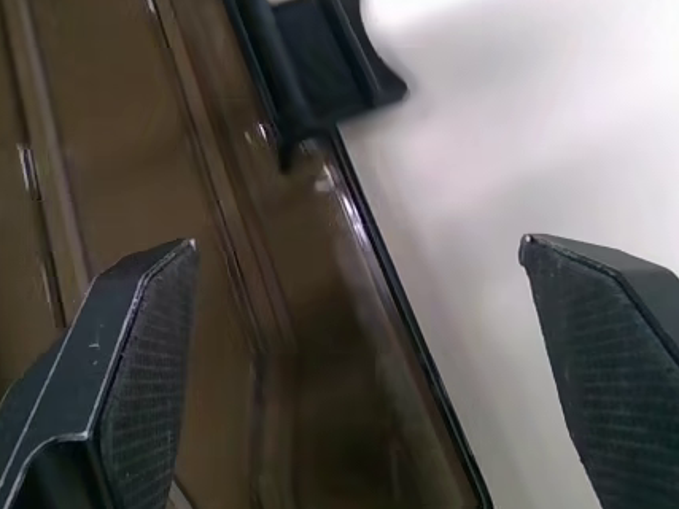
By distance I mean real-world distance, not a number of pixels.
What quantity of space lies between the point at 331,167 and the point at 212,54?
0.04 m

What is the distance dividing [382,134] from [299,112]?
0.060 ft

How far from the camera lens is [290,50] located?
137 mm

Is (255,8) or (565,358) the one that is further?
(255,8)

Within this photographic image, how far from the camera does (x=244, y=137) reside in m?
0.13

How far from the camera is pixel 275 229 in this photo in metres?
0.12

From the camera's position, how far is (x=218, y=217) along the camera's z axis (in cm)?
12.6

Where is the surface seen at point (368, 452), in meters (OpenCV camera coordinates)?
(0.004, 0.032, 0.103)

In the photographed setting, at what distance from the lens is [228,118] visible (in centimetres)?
13.2

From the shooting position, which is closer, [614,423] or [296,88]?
[614,423]

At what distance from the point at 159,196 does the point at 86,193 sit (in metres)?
0.02

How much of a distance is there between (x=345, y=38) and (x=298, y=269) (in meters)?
0.05

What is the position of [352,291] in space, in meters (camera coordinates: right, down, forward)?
(0.002, 0.007, 0.122)

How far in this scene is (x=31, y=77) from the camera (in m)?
0.14

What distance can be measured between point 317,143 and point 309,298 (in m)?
0.04

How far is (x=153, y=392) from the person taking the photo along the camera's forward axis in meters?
0.07

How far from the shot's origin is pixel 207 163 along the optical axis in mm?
130

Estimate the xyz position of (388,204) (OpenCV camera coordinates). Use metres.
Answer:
(0.010, -0.010, 0.129)

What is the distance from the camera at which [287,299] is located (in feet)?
0.39

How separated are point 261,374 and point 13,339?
0.166 feet

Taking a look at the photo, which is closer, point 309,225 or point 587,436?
point 587,436
